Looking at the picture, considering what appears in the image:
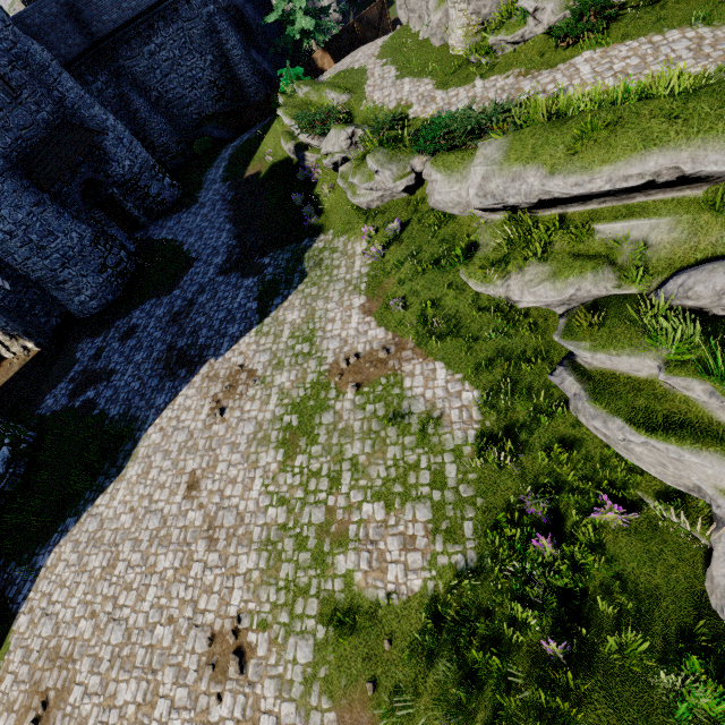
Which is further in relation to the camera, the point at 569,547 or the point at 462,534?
the point at 462,534

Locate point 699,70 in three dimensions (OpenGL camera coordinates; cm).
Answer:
(847, 733, -911)

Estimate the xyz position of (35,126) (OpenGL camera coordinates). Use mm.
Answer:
(-17087, 12349, -18953)

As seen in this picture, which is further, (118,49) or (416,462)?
(118,49)

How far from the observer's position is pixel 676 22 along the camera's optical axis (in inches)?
411

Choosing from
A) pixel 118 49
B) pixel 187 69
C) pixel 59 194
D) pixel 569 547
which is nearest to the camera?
pixel 569 547

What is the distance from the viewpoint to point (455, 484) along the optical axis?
343 inches

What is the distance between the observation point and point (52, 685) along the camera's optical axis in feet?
31.0

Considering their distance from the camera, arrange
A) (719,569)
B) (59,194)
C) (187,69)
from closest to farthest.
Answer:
1. (719,569)
2. (59,194)
3. (187,69)

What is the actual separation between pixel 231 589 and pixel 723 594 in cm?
981

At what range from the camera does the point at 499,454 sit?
28.9 feet

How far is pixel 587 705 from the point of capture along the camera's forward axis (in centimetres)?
564

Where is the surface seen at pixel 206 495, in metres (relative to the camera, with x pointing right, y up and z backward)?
(-4.71, -4.02, -10.96)

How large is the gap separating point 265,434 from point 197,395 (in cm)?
384

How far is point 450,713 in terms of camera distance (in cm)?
642

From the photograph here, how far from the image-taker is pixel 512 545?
767 centimetres

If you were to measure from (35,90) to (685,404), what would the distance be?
3045 cm

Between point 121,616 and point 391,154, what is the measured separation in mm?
16863

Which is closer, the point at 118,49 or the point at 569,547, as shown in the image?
the point at 569,547

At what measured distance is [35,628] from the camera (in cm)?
1061

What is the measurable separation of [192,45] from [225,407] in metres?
29.2

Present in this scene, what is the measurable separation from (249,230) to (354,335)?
11092 millimetres

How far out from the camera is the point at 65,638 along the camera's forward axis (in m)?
10.1
